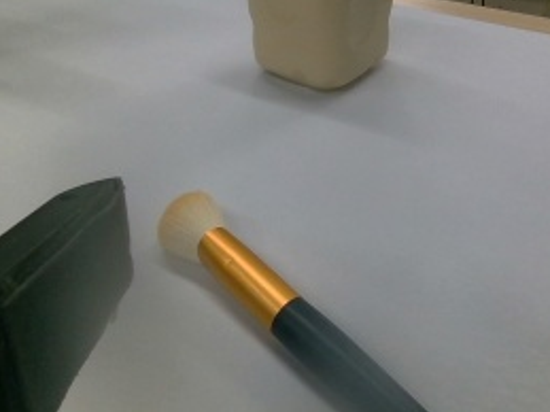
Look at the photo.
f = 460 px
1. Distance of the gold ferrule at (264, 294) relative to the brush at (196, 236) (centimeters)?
Estimated: 4 cm.
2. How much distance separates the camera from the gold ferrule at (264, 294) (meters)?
0.17 m.
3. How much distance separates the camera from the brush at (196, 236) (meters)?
Maybe 0.19 m.
